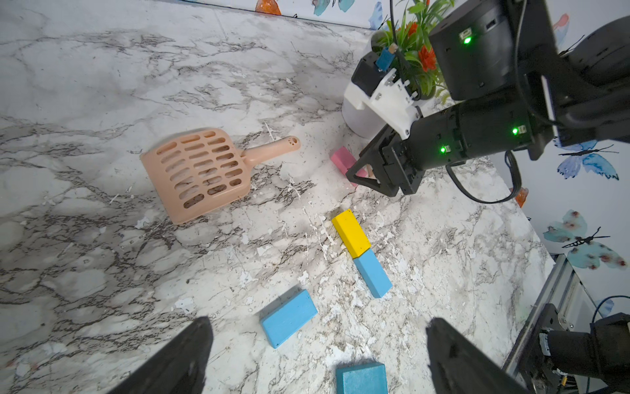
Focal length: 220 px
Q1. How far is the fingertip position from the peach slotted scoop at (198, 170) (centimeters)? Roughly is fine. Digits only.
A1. 22

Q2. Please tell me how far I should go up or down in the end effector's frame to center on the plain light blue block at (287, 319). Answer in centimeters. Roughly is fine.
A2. down 13

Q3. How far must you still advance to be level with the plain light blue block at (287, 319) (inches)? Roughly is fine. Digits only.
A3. 4

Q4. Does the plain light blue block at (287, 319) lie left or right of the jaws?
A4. left

